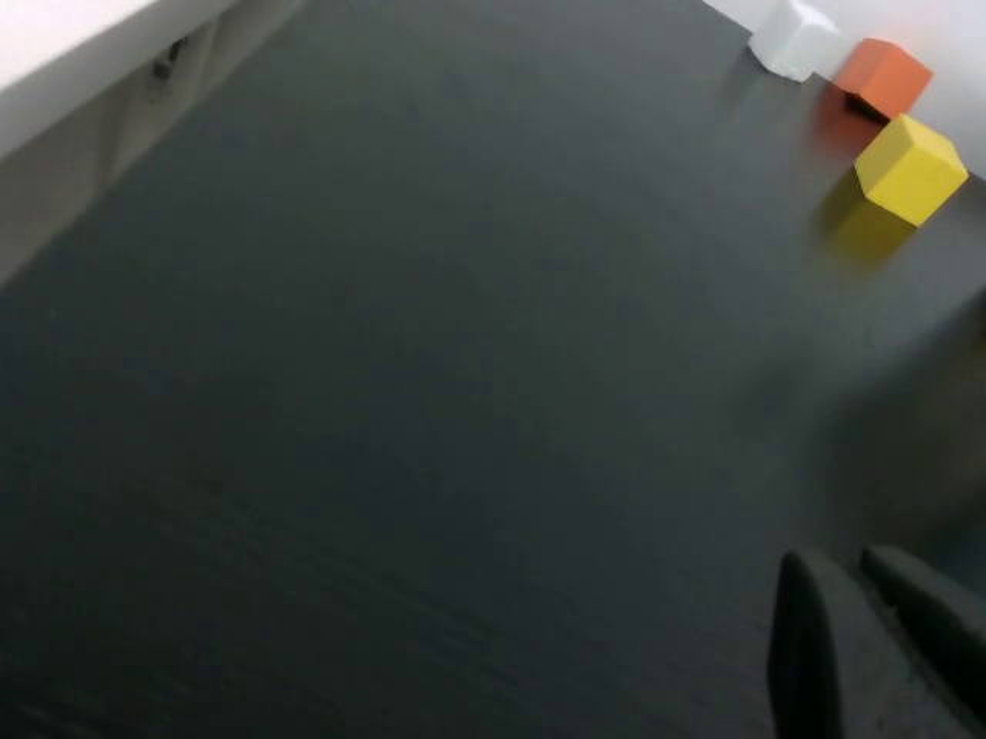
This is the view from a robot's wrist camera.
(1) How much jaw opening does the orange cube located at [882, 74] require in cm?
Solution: 5.0cm.
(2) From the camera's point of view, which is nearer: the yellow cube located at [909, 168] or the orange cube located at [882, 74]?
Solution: The yellow cube.
